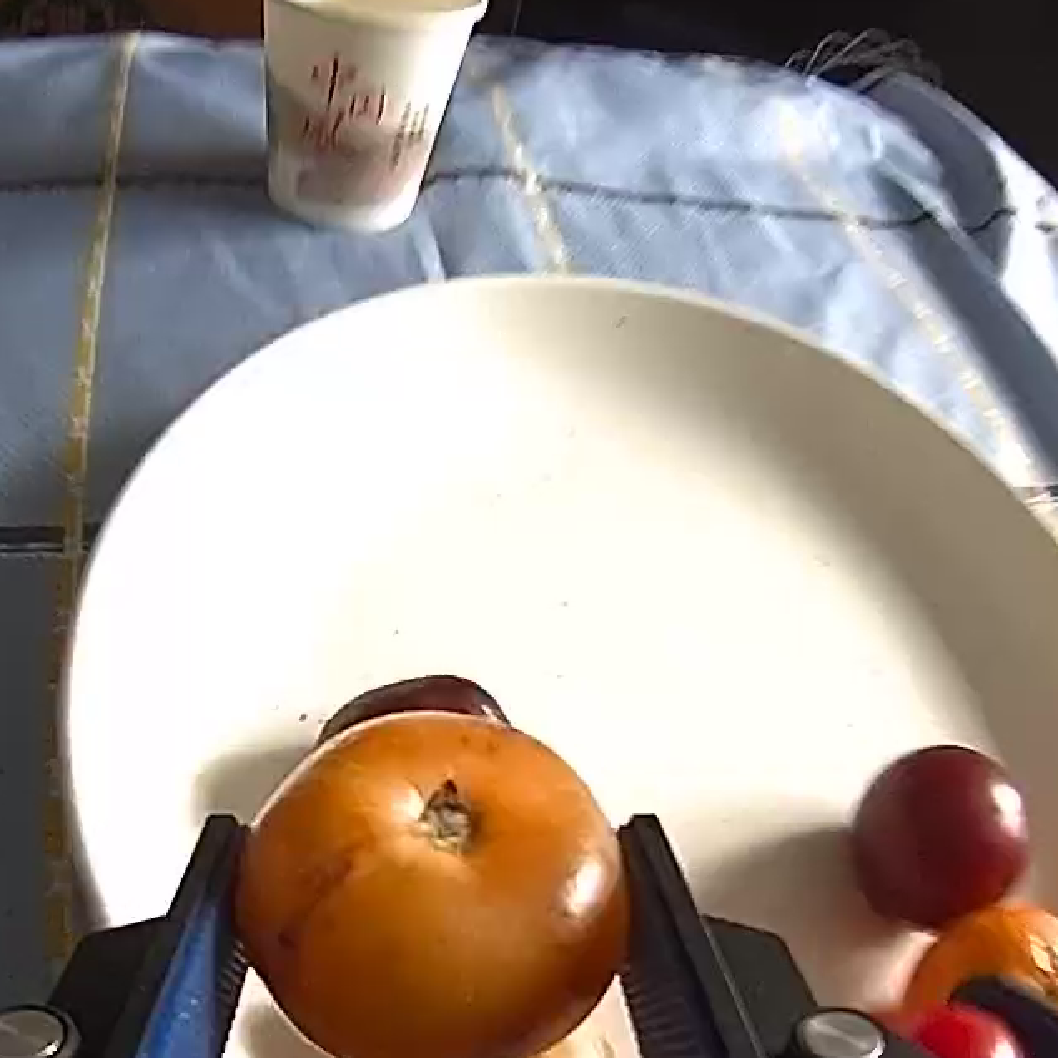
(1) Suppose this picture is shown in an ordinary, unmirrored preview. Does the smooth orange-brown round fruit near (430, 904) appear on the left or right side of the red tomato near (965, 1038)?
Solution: left
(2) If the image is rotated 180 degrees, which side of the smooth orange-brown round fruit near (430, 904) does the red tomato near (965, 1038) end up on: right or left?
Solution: left
